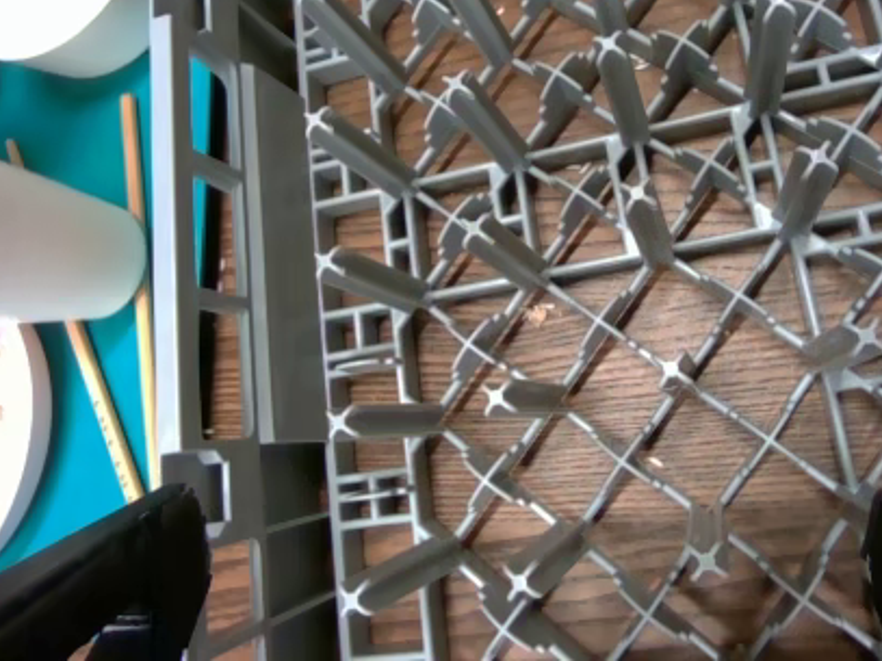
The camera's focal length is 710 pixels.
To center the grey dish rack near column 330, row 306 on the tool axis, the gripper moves 95 mm to the left and 76 mm down.
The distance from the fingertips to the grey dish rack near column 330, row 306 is 242 mm.
